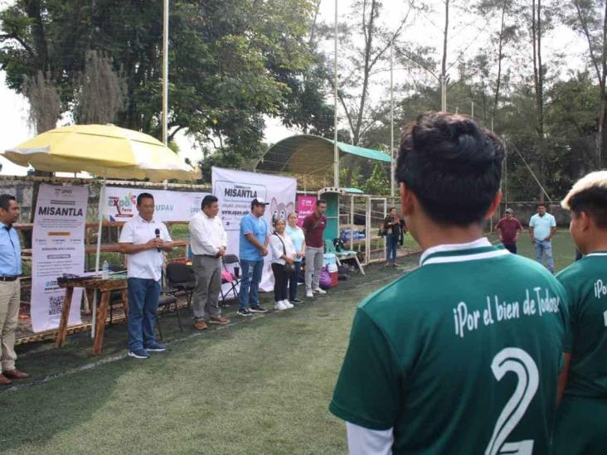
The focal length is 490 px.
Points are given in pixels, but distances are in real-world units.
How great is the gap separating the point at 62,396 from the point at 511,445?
4.24m

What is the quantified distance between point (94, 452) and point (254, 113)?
14.5 meters

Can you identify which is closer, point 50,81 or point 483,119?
point 50,81

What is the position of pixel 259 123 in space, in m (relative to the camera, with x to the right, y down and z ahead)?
(-1.72, -4.01, 18.86)

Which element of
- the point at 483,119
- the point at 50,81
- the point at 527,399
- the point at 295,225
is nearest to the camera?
the point at 527,399

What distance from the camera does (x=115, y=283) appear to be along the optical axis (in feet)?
18.2

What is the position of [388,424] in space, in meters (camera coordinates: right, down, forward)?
(0.18, 0.41, 1.01)

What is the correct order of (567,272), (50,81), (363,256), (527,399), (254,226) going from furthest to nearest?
(363,256) → (50,81) → (254,226) → (567,272) → (527,399)

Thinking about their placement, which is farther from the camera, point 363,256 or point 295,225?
point 363,256

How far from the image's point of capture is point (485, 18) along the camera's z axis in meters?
30.8

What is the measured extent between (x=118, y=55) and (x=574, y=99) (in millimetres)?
29900

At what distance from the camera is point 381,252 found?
650 inches

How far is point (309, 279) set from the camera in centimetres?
950

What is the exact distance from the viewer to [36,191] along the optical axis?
6.18 meters

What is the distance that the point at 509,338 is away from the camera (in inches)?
41.5

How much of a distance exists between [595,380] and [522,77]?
35.8 m

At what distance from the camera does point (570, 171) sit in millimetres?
33656

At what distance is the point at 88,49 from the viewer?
12.6m

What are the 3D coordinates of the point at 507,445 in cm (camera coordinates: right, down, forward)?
(44, 47, 106)

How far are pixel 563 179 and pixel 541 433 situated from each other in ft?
124

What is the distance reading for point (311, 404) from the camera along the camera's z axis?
4.12 metres

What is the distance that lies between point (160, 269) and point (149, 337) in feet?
2.64

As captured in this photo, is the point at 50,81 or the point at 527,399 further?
the point at 50,81
